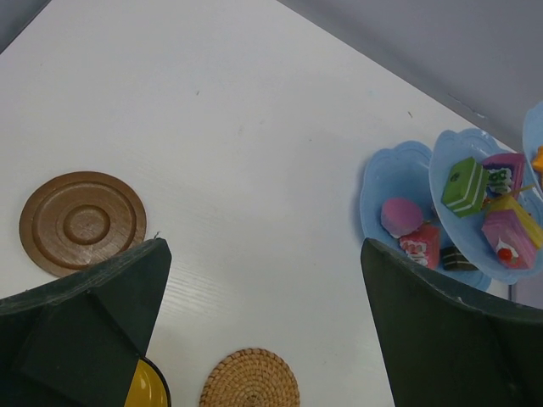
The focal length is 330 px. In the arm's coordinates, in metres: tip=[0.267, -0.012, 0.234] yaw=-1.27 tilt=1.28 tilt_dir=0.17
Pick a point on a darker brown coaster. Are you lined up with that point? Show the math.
Darker brown coaster: pixel (81, 218)
Spot straight below the gripper: (186, 292)
Gap right in the picture ≈ -0.109 m
Gap up in the picture ≈ 0.064 m
Picture right, in the arm's axes = (cos(yaw), sin(yaw)) = (cos(-1.27), sin(-1.27)) = (0.296, -0.955)
Picture up, in the arm's axes = (-sin(yaw), cos(yaw)) = (0.955, 0.296)
Move = gap right × picture right + gap up × picture up = -0.109 × (0.296, -0.955) + 0.064 × (0.955, 0.296) = (0.029, 0.123) m
Target = tip + move = (0.267, -0.012) + (0.029, 0.123) = (0.296, 0.111) m
Distance to move = √(0.029² + 0.123²) = 0.126 m
Lined up (within 0.02 m)? 0.126 ≥ 0.02, so no
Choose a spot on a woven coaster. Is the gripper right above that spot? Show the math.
Woven coaster: pixel (251, 377)
Spot straight below the gripper: (186, 292)
Gap right in the picture ≈ 0.073 m
Gap up in the picture ≈ -0.083 m
Picture right, in the arm's axes = (cos(yaw), sin(yaw)) = (cos(-1.27), sin(-1.27)) = (0.296, -0.955)
Picture up, in the arm's axes = (-sin(yaw), cos(yaw)) = (0.955, 0.296)
Move = gap right × picture right + gap up × picture up = 0.073 × (0.296, -0.955) + (-0.083) × (0.955, 0.296) = (-0.058, -0.094) m
Target = tip + move = (0.267, -0.012) + (-0.058, -0.094) = (0.209, -0.106) m
Distance to move = √((-0.058)² + (-0.094)²) = 0.110 m
Lined up (within 0.02 m)? 0.110 ≥ 0.02, so no
